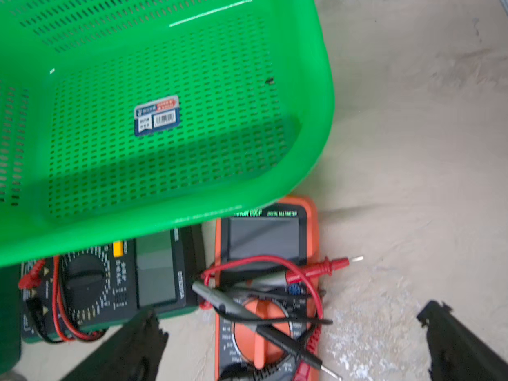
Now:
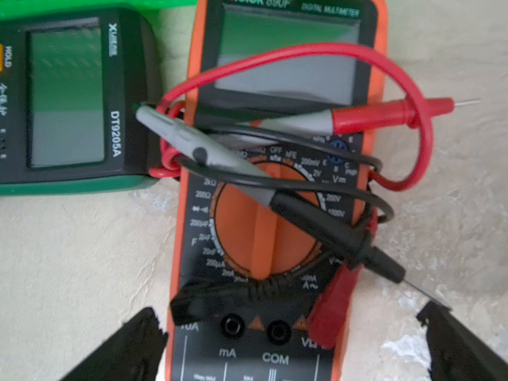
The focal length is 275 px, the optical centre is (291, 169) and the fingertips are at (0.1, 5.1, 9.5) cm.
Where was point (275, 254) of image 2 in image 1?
[266, 354]
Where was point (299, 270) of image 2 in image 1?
[281, 361]
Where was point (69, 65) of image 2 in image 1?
[155, 247]
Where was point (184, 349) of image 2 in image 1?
out of view
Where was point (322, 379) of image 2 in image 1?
out of view
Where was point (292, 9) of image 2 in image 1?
[263, 216]
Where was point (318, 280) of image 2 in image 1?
[292, 366]
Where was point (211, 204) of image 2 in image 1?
[231, 327]
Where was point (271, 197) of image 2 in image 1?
[255, 329]
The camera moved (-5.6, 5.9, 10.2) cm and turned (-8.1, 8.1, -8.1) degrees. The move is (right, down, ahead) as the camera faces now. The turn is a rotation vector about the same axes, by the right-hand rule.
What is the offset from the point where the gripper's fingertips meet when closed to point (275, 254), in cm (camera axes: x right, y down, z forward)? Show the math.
Same point in image 1: (266, 354)
Lens distortion: small
Without the rotation = (266, 354) rotated by (8.1, -8.1, 8.1) degrees = (208, 299)
Shift in x = 208 - 275 = -67 px
Pixels from centre = 208 - 291 = -83 px
Depth = (focal length · move right - pixels from centre · move ahead) / shift = (275 · (-5.6) - (-83) · 10.2) / (-67) = (-1540 - (-846.6)) / (-67) = -693.4 / (-67) = 10.3 cm
Right of the camera ≈ -0.6 cm
Down from the camera ≈ 3.0 cm
Offset = (right, down, depth) - fingertips = (-0.6, 3.0, 10.3) - (0.1, 5.1, 9.5) = (-0.7, -2.1, 0.8) cm
If I closed now, would that point be between the fingertips? no
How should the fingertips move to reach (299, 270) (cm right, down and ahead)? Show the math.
Same point in image 1: (281, 361)
Lens distortion: small
Without the rotation = (281, 361) rotated by (8.1, -8.1, 8.1) degrees = (221, 306)
Shift in x = 221 - 299 = -78 px
Pixels from centre = 221 - 291 = -70 px
Depth = (focal length · move right - pixels from centre · move ahead) / shift = (275 · (-5.6) - (-70) · 10.2) / (-78) = (-1540 - (-714)) / (-78) = -826 / (-78) = 10.6 cm
Right of the camera ≈ 0.3 cm
Down from the camera ≈ 3.7 cm
Offset = (right, down, depth) - fingertips = (0.3, 3.7, 10.6) - (0.1, 5.1, 9.5) = (0.2, -1.4, 1.1) cm
If I closed now, would that point be between the fingertips? no
